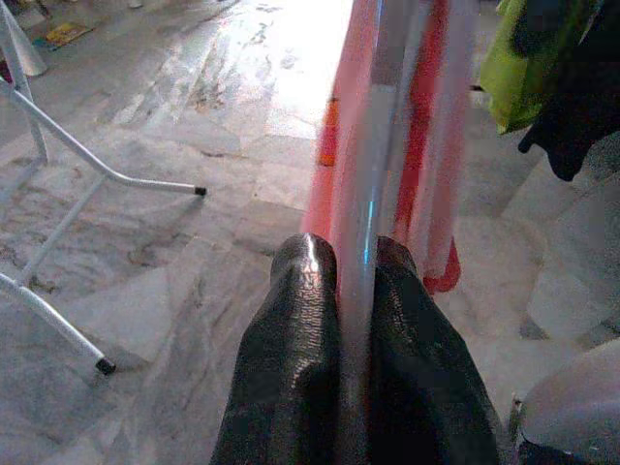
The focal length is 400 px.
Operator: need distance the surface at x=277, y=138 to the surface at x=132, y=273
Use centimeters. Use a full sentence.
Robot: As the crow flies, the surface at x=277, y=138 to the surface at x=132, y=273 is 56.6 centimeters.
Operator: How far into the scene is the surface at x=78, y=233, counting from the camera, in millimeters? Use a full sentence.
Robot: The z-distance from the camera to the surface at x=78, y=233 is 999 millimeters.
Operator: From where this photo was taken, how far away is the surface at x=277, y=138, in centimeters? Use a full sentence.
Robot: The surface at x=277, y=138 sits 118.9 centimeters from the camera.
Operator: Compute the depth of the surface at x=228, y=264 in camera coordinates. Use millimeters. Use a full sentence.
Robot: Relative to the camera, the surface at x=228, y=264 sits at a depth of 913 millimeters.
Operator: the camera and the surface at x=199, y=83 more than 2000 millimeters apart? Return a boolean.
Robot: False
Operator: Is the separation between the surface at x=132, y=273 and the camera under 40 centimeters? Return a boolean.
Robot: False
